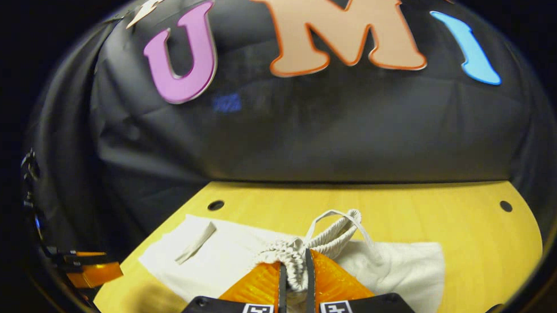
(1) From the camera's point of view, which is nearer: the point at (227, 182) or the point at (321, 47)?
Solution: point at (321, 47)
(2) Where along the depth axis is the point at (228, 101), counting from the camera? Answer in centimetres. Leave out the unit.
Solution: 47.0
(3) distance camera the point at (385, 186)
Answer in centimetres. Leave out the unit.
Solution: 43.3
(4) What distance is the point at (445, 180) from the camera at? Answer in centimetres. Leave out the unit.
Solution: 37.4
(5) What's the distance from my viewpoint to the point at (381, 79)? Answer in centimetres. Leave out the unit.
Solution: 34.5
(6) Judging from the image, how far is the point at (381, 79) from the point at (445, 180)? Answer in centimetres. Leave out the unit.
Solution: 39.0
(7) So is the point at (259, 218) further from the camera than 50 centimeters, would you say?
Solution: no
